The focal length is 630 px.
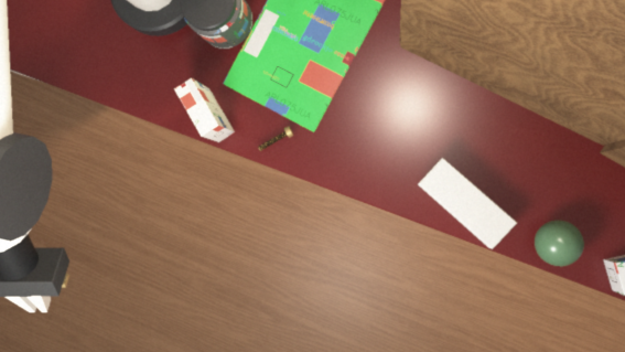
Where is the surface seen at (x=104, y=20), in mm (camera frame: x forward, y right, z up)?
(920, -310, 231)

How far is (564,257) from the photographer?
2.555ft

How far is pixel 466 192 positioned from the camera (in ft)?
2.659

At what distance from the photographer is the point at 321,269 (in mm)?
1776

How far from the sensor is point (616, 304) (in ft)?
5.506

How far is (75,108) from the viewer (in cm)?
188.7

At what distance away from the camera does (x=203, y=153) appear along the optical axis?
1.831m

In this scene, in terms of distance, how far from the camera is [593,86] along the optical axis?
2.049 ft

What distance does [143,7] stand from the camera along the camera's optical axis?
85.7cm

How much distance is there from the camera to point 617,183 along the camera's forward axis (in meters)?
0.824

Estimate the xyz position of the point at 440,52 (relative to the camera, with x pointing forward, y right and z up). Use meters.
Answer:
(0.786, 0.158, 0.153)
